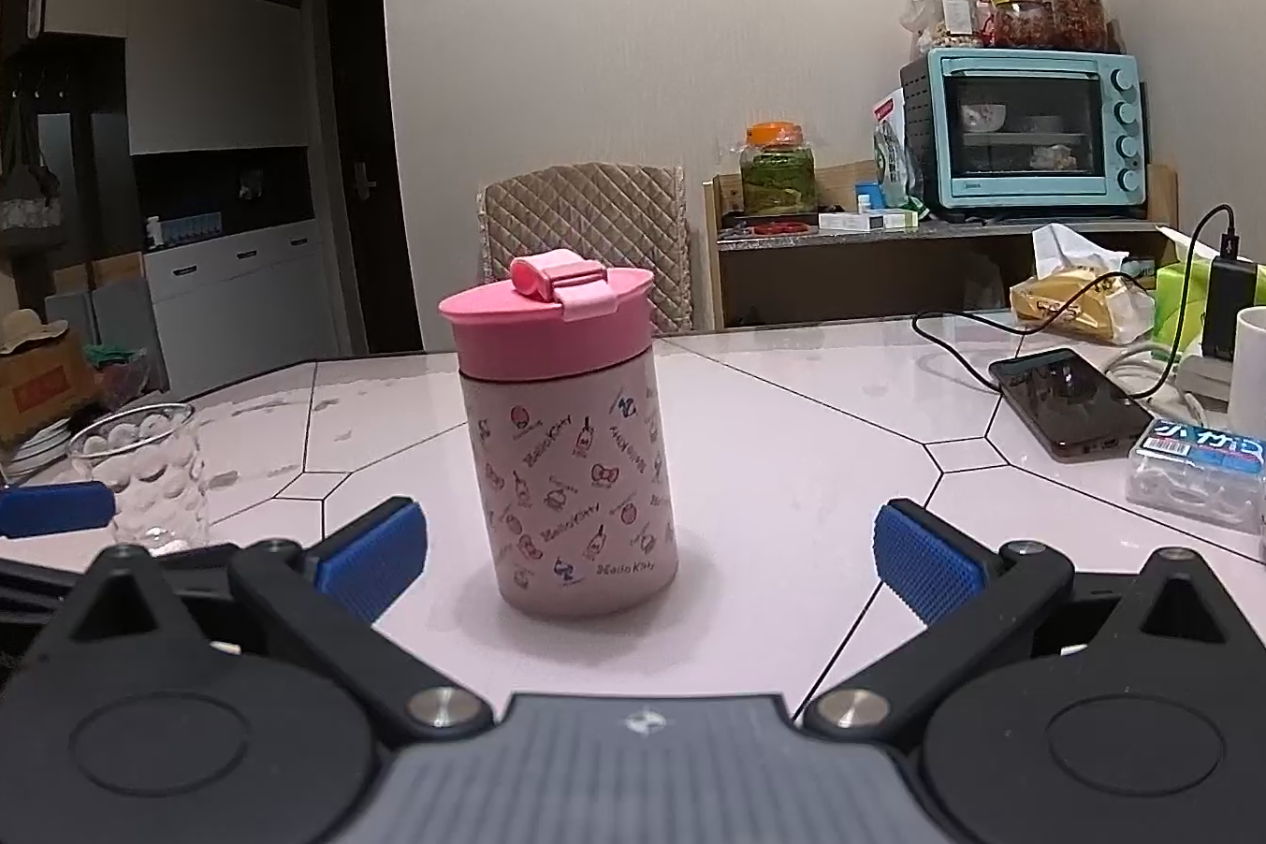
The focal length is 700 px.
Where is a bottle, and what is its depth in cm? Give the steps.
Pixel: (574, 458)
Endpoints: (472, 454), (660, 414)
Span in the image = √((660 − 472)² + (454 − 414)²) = 192 px
True span ≈ 8.0 cm
Depth = focal length × true span / span in the image = 700 × 8.0 / 192 = 29.2 cm
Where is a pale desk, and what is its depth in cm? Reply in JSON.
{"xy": [835, 420], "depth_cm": 48.1}
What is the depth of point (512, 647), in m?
0.270
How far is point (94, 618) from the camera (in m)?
0.061
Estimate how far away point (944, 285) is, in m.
1.374
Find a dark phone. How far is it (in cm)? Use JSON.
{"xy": [1068, 397], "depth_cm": 41.7}
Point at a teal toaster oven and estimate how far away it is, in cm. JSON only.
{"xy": [1033, 129], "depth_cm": 111.4}
